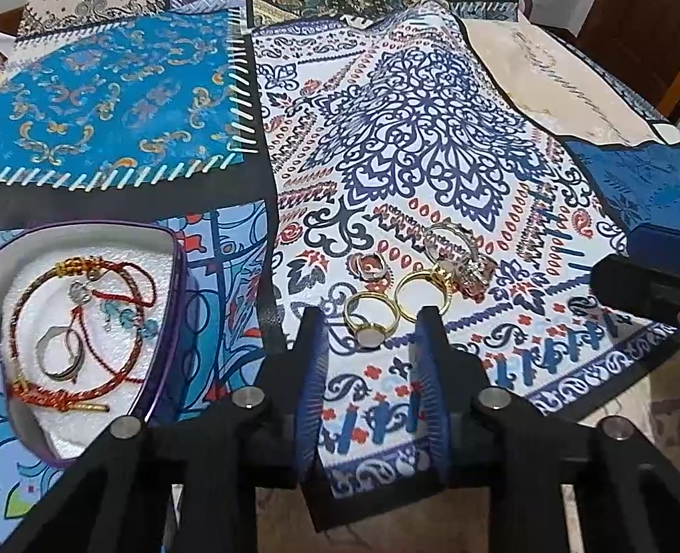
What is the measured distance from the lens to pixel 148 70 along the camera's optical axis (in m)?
0.233

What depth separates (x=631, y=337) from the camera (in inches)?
4.84

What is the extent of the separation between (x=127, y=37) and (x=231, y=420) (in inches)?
13.41

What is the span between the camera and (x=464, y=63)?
22.3 centimetres

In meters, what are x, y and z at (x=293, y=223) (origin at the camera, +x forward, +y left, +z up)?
(0.163, 0.019, 0.021)

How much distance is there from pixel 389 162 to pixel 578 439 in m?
0.132

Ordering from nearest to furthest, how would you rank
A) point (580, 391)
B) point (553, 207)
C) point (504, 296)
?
point (580, 391) < point (504, 296) < point (553, 207)

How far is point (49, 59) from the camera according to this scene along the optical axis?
0.223 metres

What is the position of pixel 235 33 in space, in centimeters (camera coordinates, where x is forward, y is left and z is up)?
(28.9, 9.1, 19.6)

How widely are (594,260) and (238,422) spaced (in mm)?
158

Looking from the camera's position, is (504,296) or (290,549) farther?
(504,296)

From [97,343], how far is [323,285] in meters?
0.087

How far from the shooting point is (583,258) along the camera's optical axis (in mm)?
157

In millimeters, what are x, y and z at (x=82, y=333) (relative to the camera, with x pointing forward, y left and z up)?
(132, 96, -24)

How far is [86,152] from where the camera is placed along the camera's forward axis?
0.204m

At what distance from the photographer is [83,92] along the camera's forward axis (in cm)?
22.2

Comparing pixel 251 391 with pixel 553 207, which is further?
pixel 553 207

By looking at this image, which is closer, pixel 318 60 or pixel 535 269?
pixel 535 269

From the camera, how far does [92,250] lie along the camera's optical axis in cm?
14.7

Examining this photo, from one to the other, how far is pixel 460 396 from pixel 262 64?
0.251 meters

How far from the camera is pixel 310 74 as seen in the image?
25.5 centimetres

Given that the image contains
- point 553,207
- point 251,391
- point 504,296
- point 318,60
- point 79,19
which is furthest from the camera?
point 79,19

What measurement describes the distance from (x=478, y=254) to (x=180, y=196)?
149 mm
